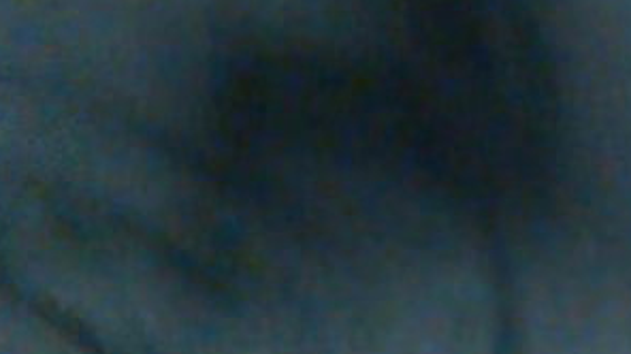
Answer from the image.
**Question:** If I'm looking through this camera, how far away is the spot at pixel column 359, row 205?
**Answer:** roughly 20.7 cm

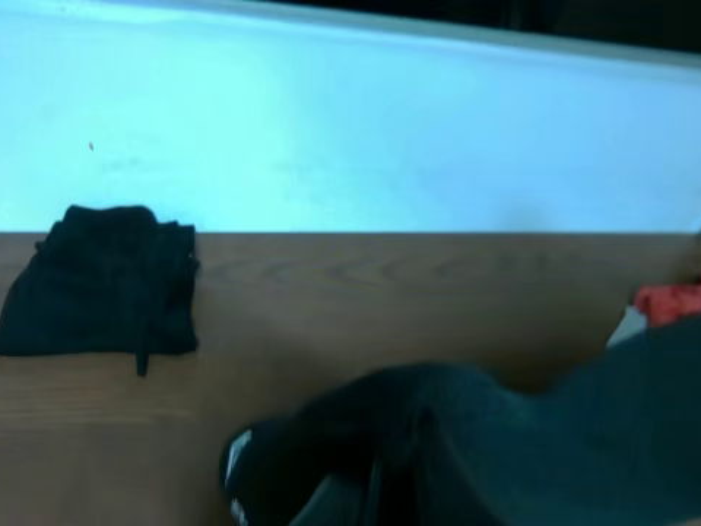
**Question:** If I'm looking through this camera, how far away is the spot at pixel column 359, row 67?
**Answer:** roughly 68.6 cm

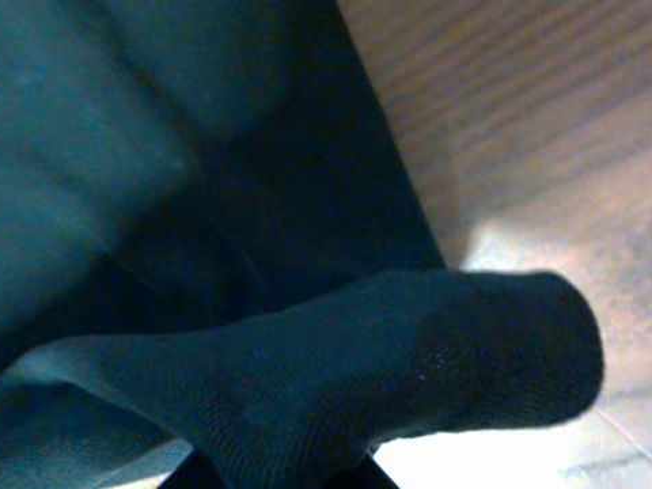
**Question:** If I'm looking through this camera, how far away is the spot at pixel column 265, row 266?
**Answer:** roughly 14.9 cm

